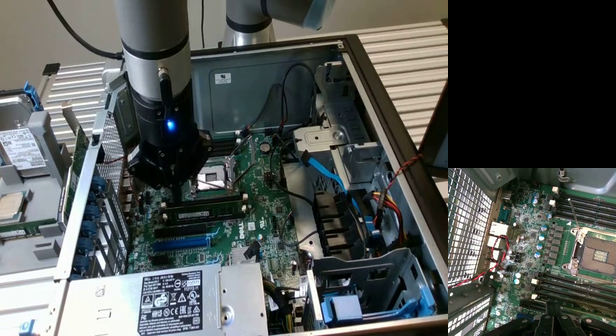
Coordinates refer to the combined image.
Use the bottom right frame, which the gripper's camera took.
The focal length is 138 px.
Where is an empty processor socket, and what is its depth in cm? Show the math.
Location: (601, 256)
Opposite edges: (597, 272), (604, 240)
Size in the image = √((604 − 597)² + (272 − 240)²) = 33 px
True size ≈ 4.9 cm
Depth = focal length × true size / size in the image = 138 × 4.9 / 33 = 20.5 cm
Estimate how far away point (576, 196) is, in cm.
21.1
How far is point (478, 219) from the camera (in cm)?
16.0
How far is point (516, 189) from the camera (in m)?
0.221
